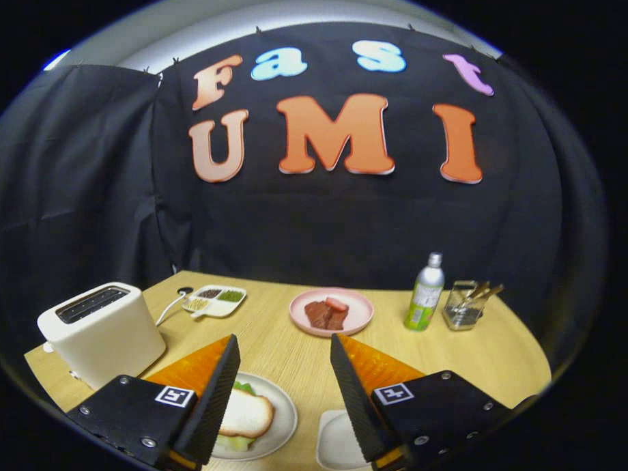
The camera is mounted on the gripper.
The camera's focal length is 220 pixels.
Checking: how far is the counter at pixel (279, 349) from my camera right now? Reply in plain English.
The range from the camera to the counter at pixel (279, 349) is 38.4 centimeters.
Pixel (138, 315) from the counter at pixel (279, 349), distance? Reply in plain English.
Pixel (138, 315) and the counter at pixel (279, 349) sit about 27.5 centimeters from each other.
Pixel (261, 352) and pixel (395, 183): how much farther off is the second one? Reply in plain English.
From the viewpoint, pixel (395, 183) is farther than pixel (261, 352) by approximately 27.4 centimeters.
Camera-to-pixel (463, 188) range? Reply in plain English.
From the viewpoint of this photo, pixel (463, 188) is 58.5 centimeters away.
